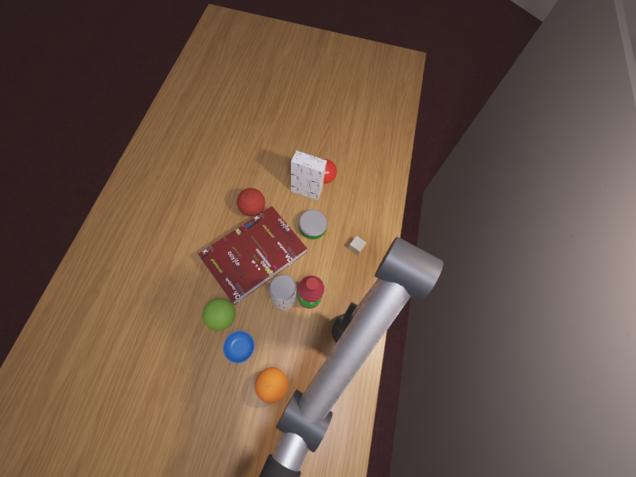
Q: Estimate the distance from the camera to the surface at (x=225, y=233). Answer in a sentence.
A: Relative to the camera, the surface at (x=225, y=233) sits at a depth of 0.967 m.
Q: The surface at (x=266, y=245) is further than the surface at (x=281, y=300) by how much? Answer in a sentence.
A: The distance from the camera to the surface at (x=266, y=245) exceeds that to the surface at (x=281, y=300) by 0.143 m.
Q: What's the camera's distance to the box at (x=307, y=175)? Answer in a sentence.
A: The box at (x=307, y=175) is at a depth of 0.925 m.
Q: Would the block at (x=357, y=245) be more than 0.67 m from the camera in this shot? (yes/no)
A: Yes.
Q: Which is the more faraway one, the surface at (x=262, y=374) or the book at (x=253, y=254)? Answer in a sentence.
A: Between the surface at (x=262, y=374) and the book at (x=253, y=254), the greater distance from the camera belongs to the book at (x=253, y=254).
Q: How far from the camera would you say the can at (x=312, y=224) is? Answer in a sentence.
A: The camera is separated from the can at (x=312, y=224) by 0.959 m.
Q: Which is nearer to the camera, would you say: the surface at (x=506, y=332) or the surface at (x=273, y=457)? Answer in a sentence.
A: In the comparison between the surface at (x=506, y=332) and the surface at (x=273, y=457), the closer to the camera is the surface at (x=273, y=457).
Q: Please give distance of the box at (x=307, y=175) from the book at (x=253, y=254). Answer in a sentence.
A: The 3D distance between the box at (x=307, y=175) and the book at (x=253, y=254) comes to 0.266 m.
